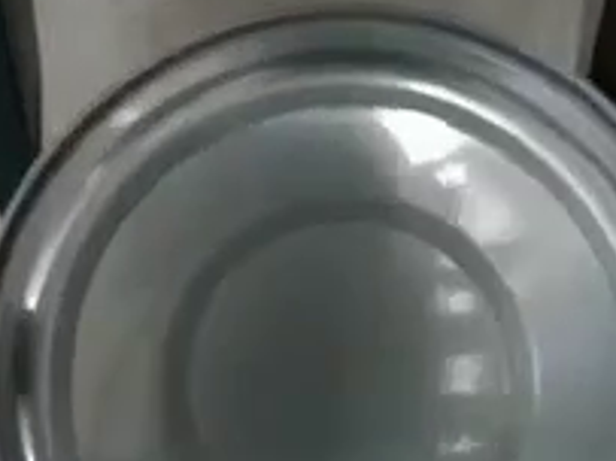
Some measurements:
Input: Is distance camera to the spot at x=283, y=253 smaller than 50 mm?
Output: Nope
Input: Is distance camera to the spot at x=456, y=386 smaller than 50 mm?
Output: Nope
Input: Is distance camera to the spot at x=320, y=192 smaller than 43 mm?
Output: Nope
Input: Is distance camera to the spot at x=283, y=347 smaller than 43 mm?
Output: Nope
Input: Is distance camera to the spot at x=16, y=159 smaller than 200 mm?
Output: Yep
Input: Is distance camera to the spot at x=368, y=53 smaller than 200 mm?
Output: Yep
